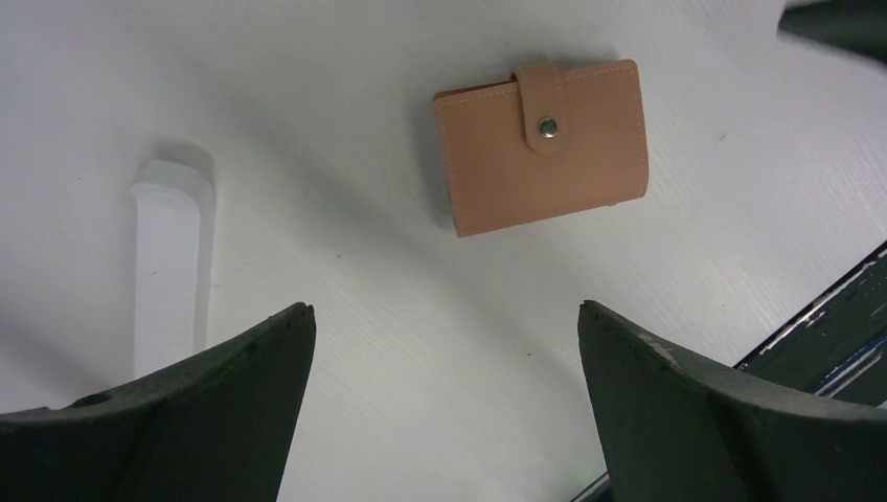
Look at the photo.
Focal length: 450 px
> What does the card holder at (543,135) measure across?
Approximately 102 millimeters.
> Where along the depth axis is the card holder at (543,135), counting from the camera?
Approximately 218 millimeters.
